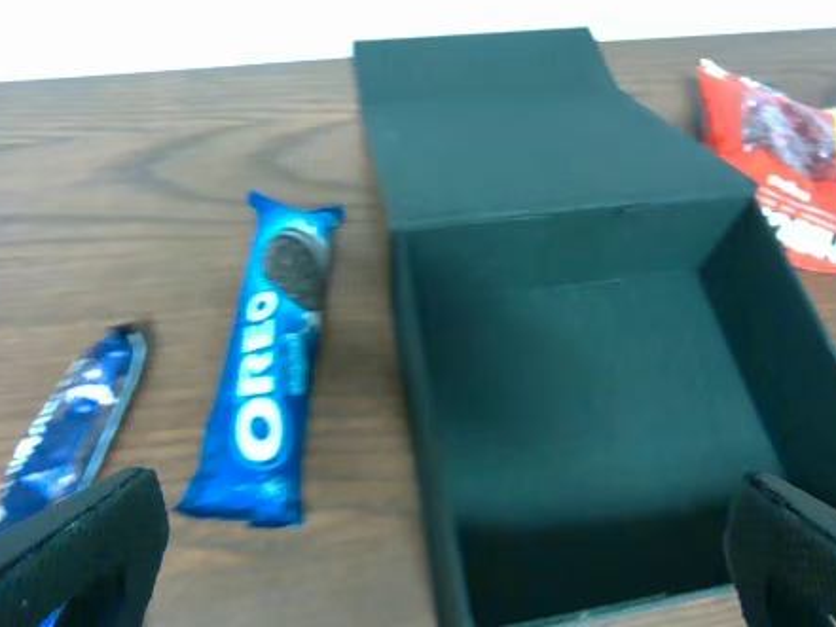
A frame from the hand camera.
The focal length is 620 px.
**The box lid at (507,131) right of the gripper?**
Yes

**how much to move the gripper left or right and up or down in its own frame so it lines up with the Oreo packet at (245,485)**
It's 89 mm left and 131 mm down.

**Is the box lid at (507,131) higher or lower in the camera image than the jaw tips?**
The box lid at (507,131) is higher in the camera image.

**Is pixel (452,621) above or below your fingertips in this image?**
Pixel (452,621) appears below the fingertips in the image.

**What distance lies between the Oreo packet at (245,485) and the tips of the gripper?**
It's 211 mm.

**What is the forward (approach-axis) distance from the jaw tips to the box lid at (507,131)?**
Looks like 332 mm.

